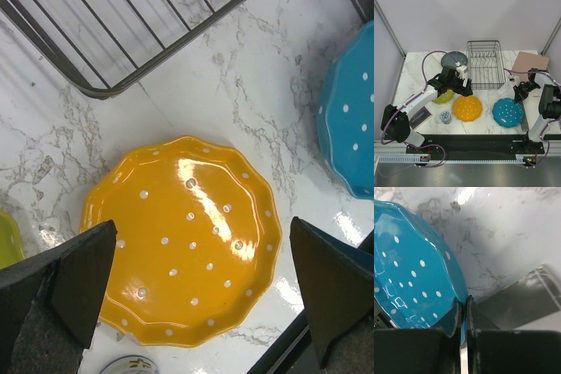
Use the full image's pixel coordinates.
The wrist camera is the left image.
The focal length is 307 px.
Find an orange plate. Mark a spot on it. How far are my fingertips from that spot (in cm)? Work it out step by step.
Where the fingertips would meet: at (201, 226), depth ≈ 14.9 cm
Orange plate: at (185, 241), depth ≈ 29.4 cm
Ahead = object depth - fingertip depth = 29.4 - 14.9 = 14.5 cm
Right of the fingertips ≈ -1.7 cm
Down from the fingertips ≈ 3.3 cm
Total distance = √(ahead² + right² + down²) = √(14.5² + (-1.7)² + 3.3²) = 15.0 cm
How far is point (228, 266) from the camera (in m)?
0.310
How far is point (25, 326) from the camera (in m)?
0.076
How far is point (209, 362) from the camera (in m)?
0.321
